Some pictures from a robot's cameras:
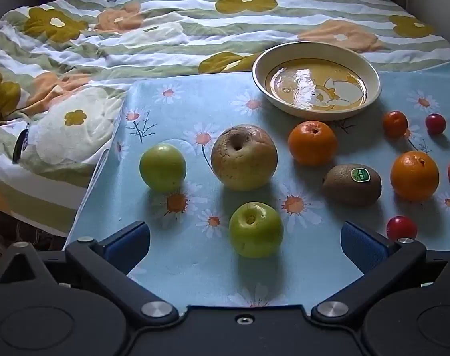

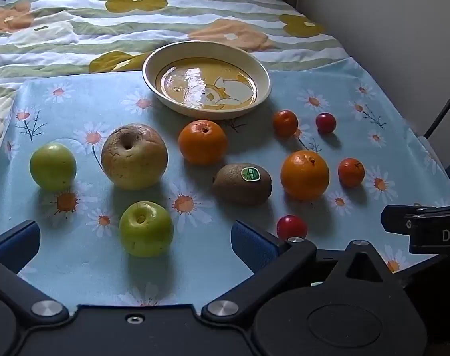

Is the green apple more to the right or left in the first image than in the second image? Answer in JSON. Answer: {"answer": "right"}
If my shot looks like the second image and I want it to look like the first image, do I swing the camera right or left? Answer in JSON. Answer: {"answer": "left"}
